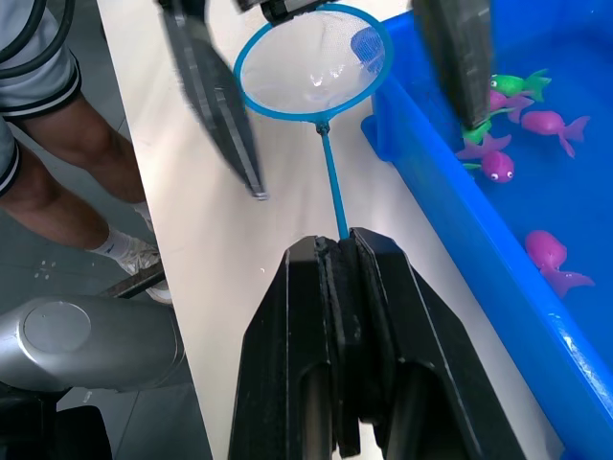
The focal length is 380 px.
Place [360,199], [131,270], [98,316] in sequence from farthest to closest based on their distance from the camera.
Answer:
[131,270], [98,316], [360,199]

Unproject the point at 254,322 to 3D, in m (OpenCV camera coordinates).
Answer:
(-0.009, 0.017, 0.065)

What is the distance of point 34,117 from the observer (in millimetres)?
606

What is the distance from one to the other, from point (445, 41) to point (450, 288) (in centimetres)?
14.6

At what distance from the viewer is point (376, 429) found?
6.6cm

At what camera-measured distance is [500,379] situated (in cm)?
18.7

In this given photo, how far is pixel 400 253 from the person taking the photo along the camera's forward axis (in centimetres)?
7.4

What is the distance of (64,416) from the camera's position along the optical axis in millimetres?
332

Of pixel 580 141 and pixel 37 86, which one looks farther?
pixel 37 86

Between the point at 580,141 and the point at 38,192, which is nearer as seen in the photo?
the point at 580,141

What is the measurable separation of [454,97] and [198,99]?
7.8cm

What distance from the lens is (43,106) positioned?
23.54 inches

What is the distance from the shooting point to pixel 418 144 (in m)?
0.189

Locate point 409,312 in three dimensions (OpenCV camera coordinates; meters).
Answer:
(0.017, 0.014, 0.063)

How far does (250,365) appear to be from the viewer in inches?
2.33

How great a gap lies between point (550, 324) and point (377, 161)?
0.161 metres

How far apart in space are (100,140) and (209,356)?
65.4 cm

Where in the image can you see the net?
(312, 62)
